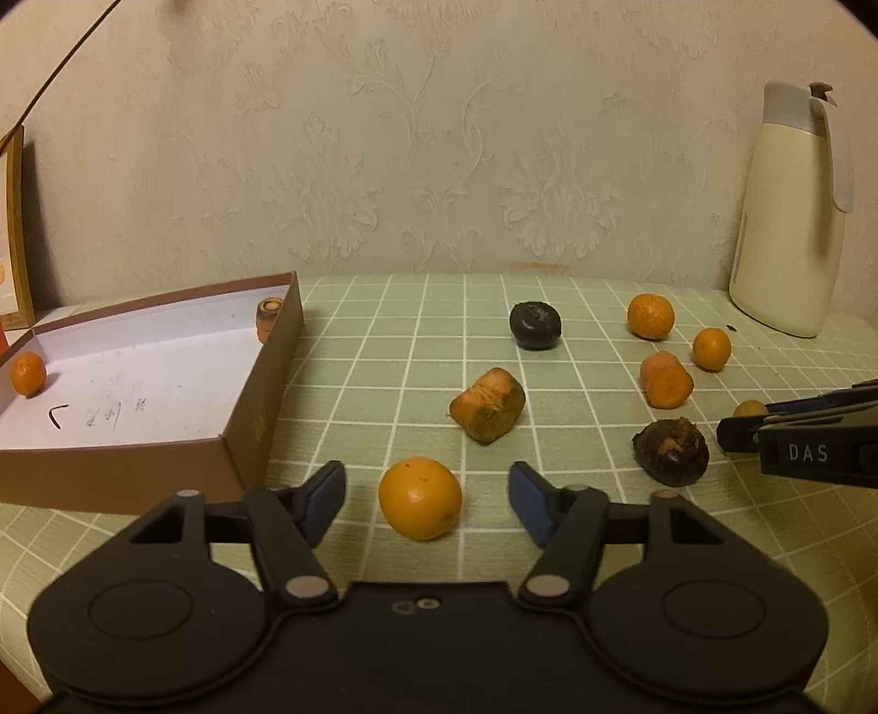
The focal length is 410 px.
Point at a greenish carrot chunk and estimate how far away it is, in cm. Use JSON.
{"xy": [488, 407], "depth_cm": 19.4}
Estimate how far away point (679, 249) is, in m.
0.416
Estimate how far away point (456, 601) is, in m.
0.059
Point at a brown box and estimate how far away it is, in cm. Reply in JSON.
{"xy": [257, 396], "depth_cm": 19.3}
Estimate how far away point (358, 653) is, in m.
0.046
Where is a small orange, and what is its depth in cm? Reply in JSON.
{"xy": [420, 498], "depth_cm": 14.8}
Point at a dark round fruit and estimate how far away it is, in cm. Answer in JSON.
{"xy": [535, 325], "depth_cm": 28.1}
